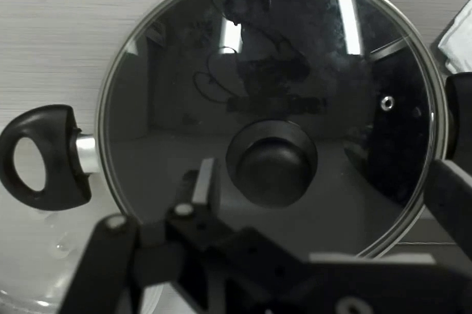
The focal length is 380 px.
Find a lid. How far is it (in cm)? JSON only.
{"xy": [273, 78], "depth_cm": 24.4}
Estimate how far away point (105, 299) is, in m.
0.08
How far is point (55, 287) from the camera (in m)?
0.43
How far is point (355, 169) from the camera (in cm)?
25.3
